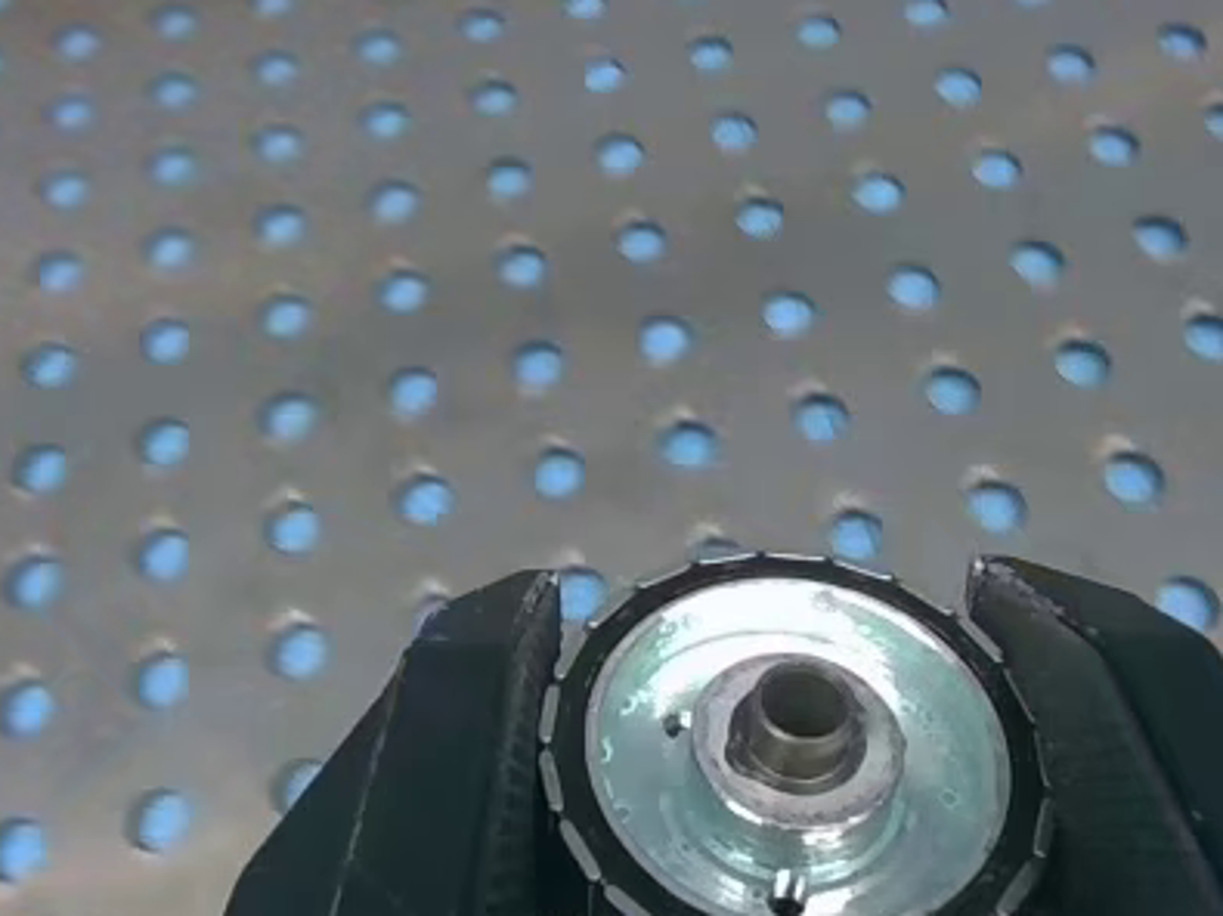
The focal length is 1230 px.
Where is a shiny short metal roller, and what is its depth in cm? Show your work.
Position in the image: (797, 796)
Edges: (553, 848), (1047, 807)
Span in the image = √((1047 − 553)² + (848 − 807)²) = 496 px
Physical span ≈ 3.3 cm
Depth = focal length × physical span ÷ span in the image = 1230 × 3.3 ÷ 496 = 8.2 cm
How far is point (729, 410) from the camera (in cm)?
16.3
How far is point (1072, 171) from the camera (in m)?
0.178
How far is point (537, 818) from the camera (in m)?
0.081
